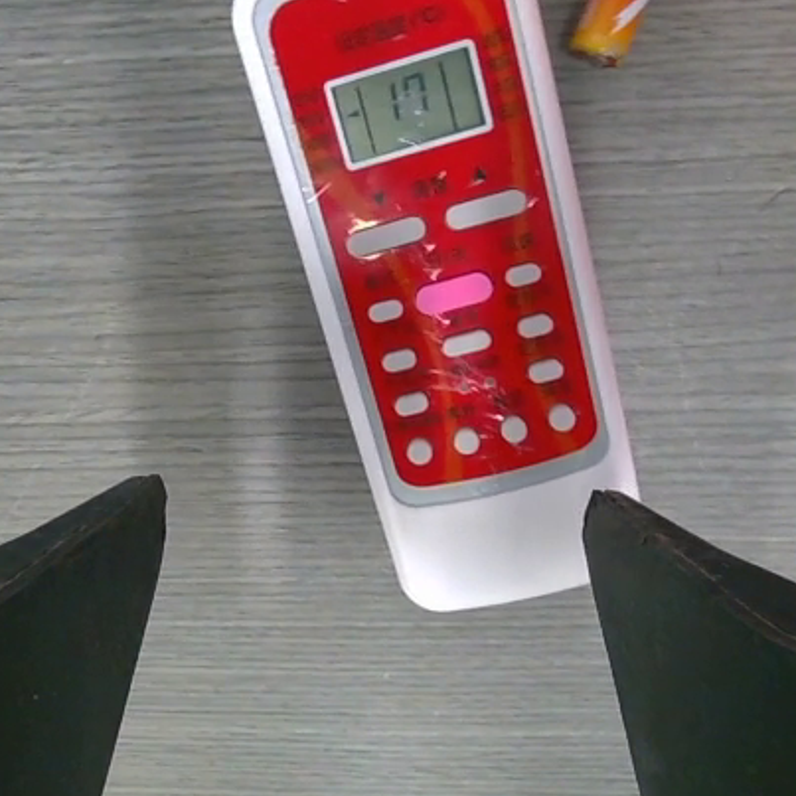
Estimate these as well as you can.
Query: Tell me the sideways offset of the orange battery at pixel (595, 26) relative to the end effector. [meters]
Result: Right by 0.04 m
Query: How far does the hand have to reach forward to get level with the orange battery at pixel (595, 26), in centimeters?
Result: About 6 cm
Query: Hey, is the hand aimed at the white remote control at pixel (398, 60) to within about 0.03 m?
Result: Nope
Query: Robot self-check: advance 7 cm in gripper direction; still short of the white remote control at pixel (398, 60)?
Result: Nope
